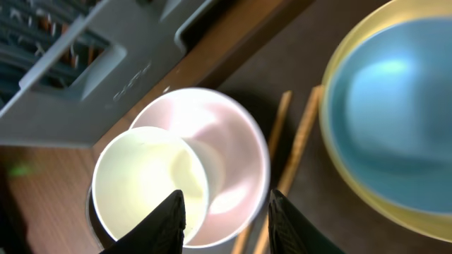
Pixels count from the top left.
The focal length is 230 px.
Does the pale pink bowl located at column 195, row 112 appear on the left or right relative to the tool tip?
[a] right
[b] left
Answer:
b
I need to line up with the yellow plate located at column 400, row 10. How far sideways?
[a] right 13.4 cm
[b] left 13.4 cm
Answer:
a
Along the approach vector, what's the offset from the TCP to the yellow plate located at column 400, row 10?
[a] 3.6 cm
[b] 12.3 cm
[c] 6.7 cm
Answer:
b
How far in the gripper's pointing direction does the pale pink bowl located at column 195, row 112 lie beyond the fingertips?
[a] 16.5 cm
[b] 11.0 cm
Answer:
b
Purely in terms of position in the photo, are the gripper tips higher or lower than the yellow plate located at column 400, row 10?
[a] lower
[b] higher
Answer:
a
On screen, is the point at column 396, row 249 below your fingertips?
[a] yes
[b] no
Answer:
a
